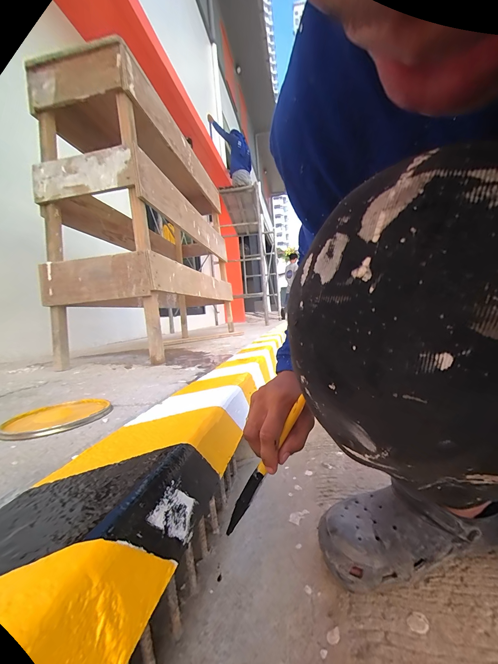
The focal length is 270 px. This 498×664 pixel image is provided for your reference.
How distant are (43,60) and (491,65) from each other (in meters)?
1.449

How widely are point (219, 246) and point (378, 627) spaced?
197.7 centimetres

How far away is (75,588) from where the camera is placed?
16.7 cm

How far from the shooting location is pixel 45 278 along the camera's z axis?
101.1 centimetres

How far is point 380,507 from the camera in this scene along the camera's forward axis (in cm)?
37.8

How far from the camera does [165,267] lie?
1.052 meters

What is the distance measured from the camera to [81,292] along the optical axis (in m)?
0.983

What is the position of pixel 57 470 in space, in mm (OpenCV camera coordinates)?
(-199, 144, 280)

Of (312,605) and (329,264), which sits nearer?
(329,264)

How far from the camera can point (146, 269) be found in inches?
36.75

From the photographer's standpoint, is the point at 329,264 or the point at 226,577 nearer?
the point at 329,264

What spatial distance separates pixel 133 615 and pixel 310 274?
274 millimetres

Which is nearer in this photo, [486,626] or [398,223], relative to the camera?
[398,223]

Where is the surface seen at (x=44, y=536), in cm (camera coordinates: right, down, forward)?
(-14.7, 14.7, 19.3)

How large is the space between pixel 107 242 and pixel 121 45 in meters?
0.748

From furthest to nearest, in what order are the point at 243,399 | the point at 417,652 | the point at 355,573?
the point at 243,399 → the point at 355,573 → the point at 417,652

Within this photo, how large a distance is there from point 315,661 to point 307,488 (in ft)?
0.876

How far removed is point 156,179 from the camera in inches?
40.80

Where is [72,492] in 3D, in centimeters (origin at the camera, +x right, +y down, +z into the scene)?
(-15.8, 14.4, 24.1)

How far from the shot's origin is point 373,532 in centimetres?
35.0

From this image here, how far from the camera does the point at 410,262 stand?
3.17 inches

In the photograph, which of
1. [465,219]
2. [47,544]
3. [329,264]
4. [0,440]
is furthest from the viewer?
[0,440]

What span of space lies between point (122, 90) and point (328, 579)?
55.92 inches
